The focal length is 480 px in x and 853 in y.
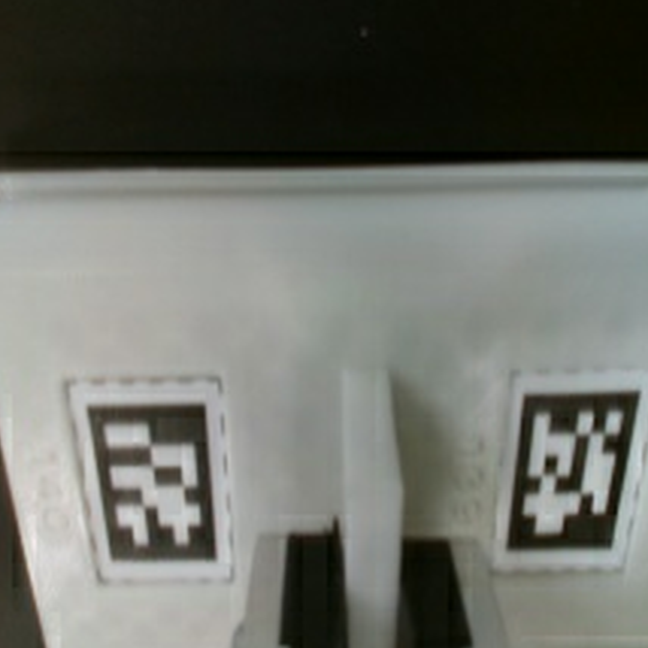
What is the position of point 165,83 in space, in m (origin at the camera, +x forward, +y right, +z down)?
(0.088, -0.029, -0.025)

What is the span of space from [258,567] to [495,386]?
0.057 m

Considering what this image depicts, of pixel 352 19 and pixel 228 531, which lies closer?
pixel 352 19

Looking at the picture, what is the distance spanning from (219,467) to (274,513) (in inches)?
0.56

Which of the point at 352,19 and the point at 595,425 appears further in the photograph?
the point at 595,425

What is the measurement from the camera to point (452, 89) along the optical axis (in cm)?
8.8

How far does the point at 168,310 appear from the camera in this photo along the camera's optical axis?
0.332 ft

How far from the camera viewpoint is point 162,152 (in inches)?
3.63

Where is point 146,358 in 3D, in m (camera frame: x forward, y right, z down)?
(0.104, -0.038, 0.004)

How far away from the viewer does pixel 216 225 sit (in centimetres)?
9.7

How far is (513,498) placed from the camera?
114mm

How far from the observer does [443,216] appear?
9.7 centimetres

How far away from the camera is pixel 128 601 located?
12.0 centimetres

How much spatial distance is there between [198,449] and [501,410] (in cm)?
6.9

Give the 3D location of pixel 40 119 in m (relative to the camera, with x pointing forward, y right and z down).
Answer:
(0.090, -0.053, -0.021)

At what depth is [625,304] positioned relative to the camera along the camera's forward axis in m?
0.102

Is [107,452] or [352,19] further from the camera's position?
[107,452]

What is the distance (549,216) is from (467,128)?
2.2 centimetres

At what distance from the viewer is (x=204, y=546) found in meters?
0.116
